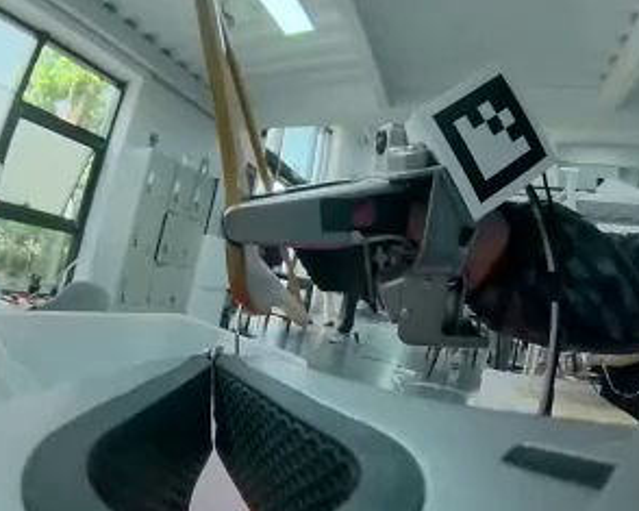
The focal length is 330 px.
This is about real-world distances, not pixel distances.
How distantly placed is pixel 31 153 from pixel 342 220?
3.03 m

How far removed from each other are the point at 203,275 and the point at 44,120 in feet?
6.99

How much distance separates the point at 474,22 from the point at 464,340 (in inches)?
105.87

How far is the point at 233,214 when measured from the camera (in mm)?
196

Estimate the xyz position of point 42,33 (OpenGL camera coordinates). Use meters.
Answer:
(-2.185, 1.804, -1.660)

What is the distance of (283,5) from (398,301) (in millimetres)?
1970

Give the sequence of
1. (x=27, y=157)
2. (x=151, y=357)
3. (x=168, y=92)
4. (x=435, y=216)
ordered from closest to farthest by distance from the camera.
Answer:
(x=435, y=216)
(x=151, y=357)
(x=27, y=157)
(x=168, y=92)

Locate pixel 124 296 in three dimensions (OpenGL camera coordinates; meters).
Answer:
(-1.512, -0.387, -2.350)

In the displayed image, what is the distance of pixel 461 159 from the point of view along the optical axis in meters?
0.17

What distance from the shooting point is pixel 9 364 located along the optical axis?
189mm

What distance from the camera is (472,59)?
2478 millimetres

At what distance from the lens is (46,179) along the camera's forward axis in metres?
2.15

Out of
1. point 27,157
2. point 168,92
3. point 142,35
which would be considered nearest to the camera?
point 27,157

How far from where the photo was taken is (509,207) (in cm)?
20.8

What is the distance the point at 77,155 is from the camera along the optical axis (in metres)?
2.36

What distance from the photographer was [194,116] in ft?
10.62

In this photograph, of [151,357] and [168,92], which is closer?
[151,357]

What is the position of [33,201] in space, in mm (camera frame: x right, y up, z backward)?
(-2391, 380, -2087)

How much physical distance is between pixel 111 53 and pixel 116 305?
87.25 inches

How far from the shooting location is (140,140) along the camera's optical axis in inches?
103.29

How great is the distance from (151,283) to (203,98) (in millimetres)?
2121

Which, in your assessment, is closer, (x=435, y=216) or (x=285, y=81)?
(x=435, y=216)

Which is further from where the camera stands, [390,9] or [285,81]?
[285,81]
